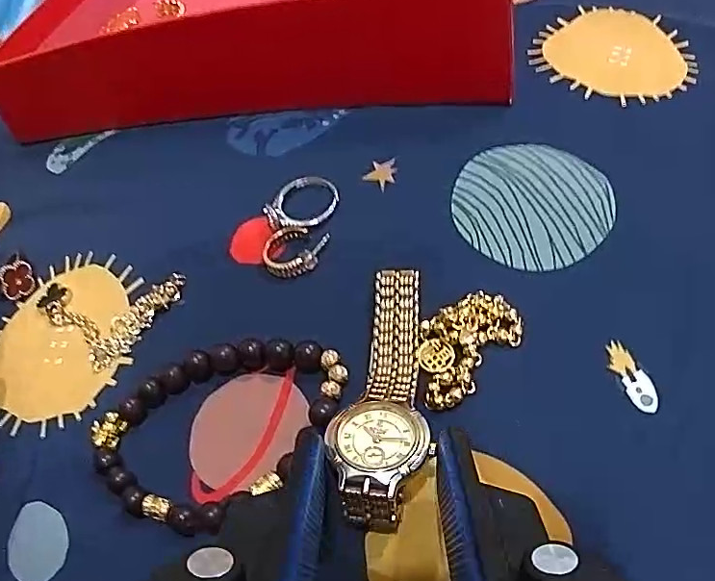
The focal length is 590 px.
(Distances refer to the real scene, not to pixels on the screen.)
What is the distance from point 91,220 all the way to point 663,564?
0.718 feet

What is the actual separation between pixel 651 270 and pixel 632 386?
3.7cm

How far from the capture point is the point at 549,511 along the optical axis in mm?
123

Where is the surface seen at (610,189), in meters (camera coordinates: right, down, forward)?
(0.078, -0.032, 0.172)

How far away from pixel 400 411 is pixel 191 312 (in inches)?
3.23

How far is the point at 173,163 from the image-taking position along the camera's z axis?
222mm

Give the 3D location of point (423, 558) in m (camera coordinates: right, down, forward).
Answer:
(0.014, 0.060, 0.123)

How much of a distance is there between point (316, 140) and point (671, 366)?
0.456 feet

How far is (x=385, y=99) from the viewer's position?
0.21m

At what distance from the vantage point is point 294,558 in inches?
3.26

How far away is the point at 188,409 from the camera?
0.525ft

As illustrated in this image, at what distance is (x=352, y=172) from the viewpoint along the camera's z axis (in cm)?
19.7

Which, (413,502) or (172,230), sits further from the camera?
(172,230)

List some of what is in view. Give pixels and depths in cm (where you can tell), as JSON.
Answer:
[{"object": "silver ring", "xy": [305, 202]}, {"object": "watch", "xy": [380, 438], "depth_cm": 12.5}, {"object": "heaped gold chain", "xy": [472, 335]}]

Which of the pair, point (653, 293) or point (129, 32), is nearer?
point (653, 293)

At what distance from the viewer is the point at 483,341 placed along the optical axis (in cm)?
15.2

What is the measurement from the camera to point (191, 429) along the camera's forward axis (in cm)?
15.6
